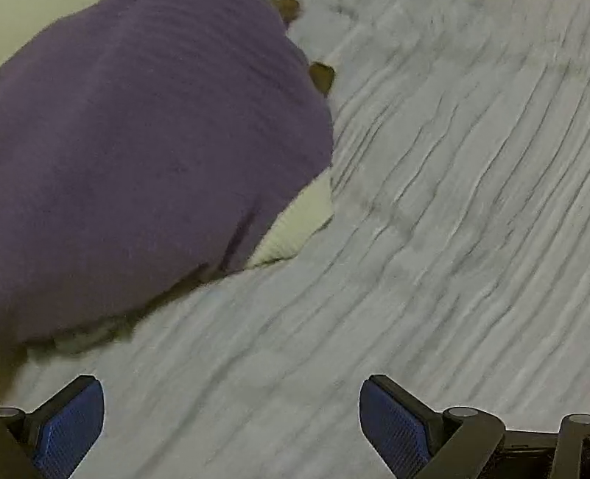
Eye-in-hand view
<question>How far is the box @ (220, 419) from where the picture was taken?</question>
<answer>Not in the image</answer>
<question>Need depth of the sweater @ (124, 140) from the camera.</question>
<answer>39.8 centimeters</answer>
